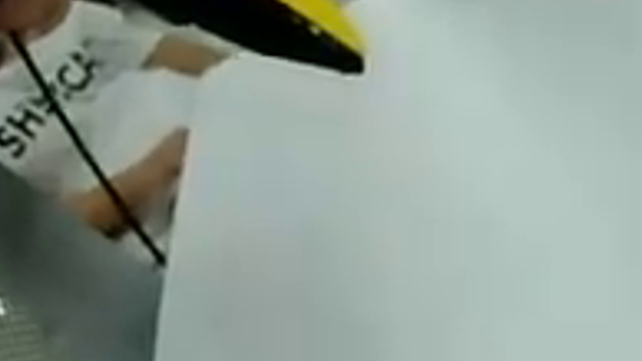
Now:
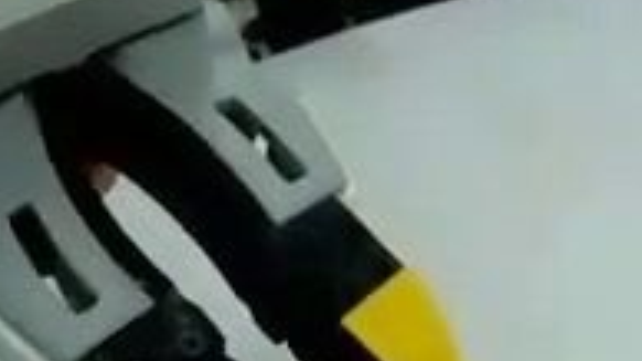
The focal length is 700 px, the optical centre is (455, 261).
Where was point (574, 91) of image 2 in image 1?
out of view
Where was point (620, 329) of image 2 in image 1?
out of view
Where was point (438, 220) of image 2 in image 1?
out of view
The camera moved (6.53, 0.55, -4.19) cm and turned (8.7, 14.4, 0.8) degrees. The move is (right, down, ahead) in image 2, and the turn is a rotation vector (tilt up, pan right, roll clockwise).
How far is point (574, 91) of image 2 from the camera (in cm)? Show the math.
Match in image 1: out of view, so can't triangulate
Estimated depth ≈ 38.4 cm
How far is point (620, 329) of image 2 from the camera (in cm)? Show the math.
Match in image 1: out of view, so can't triangulate
Estimated depth ≈ 20.6 cm
